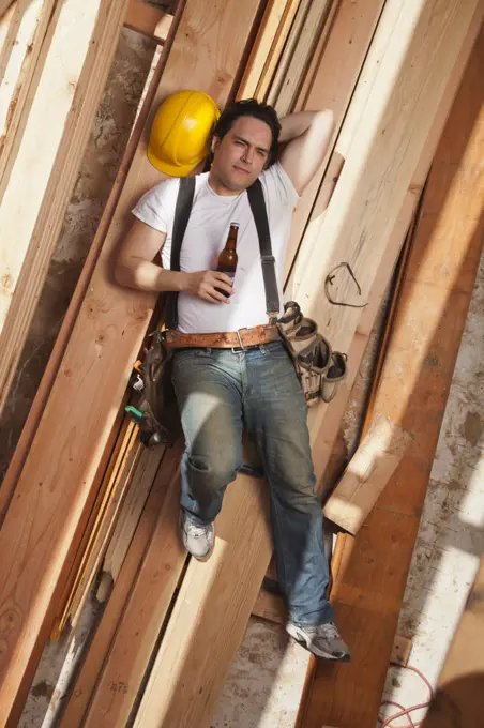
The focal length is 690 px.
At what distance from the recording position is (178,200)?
299 cm

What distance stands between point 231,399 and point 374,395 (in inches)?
35.4

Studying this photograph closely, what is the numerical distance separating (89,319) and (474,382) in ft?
6.62

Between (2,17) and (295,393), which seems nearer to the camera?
(2,17)

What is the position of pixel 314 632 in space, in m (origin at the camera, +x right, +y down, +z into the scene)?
(0.33, 1.22, 3.14)

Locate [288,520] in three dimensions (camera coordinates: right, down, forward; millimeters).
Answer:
(212, 713, 3145)

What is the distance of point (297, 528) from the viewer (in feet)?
10.2

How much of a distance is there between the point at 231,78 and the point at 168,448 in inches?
68.9

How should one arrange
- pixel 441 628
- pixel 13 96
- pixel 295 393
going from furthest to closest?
pixel 441 628, pixel 295 393, pixel 13 96

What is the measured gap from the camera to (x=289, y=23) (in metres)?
3.23

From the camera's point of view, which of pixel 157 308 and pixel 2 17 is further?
pixel 157 308

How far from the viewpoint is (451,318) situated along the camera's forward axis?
3482mm

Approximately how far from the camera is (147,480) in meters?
3.37

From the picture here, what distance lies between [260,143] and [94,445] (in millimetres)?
1547

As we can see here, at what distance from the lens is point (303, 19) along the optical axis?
327 centimetres

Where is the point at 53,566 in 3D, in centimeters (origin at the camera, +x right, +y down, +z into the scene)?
(-88, 94, 321)

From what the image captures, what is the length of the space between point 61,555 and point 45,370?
858 millimetres

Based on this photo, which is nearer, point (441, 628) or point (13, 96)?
point (13, 96)

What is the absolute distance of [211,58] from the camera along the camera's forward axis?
315 cm

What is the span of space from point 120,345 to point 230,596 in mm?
1291

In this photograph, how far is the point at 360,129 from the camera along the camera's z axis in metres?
3.37

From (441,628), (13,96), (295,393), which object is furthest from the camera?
(441,628)

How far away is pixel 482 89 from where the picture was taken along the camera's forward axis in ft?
11.7
